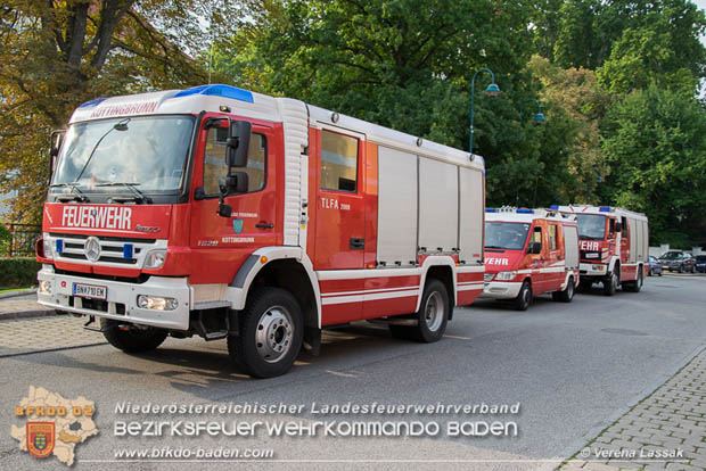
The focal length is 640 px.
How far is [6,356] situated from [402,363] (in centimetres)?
480

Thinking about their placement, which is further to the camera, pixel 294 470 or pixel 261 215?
pixel 261 215

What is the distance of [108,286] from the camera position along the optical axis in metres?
6.36

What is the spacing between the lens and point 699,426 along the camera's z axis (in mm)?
5887

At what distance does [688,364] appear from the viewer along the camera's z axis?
9125mm

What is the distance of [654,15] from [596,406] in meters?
57.5

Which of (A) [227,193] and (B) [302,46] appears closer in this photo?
(A) [227,193]

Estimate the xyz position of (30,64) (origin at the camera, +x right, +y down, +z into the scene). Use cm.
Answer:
(-751, -399, 1494)

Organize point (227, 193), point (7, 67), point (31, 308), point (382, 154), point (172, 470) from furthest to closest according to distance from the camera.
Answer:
point (7, 67) → point (31, 308) → point (382, 154) → point (227, 193) → point (172, 470)

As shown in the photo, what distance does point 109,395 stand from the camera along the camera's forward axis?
602 centimetres

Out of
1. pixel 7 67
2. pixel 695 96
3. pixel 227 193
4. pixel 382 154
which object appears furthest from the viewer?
pixel 695 96

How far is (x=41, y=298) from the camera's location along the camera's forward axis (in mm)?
6996

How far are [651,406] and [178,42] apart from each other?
17.9 meters

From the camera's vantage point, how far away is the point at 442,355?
9086mm

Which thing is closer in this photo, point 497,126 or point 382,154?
point 382,154

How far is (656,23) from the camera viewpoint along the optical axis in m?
54.4

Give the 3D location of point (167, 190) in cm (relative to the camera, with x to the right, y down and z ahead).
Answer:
(-180, -44, 625)

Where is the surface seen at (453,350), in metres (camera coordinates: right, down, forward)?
(1.49, 1.71, 9.49)

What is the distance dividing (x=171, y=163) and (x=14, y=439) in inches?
112

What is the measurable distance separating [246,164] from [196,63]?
1486 centimetres

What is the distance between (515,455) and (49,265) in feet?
17.2

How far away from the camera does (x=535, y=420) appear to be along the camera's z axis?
5.95m

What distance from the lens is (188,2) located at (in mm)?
19438
